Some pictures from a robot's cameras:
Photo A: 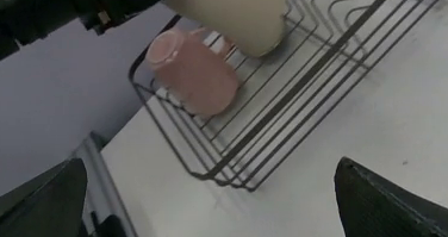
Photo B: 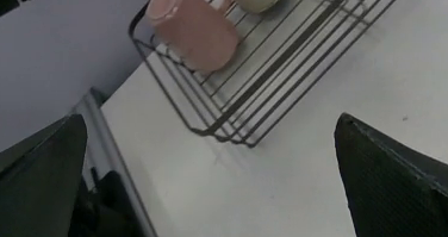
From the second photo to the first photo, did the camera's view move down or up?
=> up
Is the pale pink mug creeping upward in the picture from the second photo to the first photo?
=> no
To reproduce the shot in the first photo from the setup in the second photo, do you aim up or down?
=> up
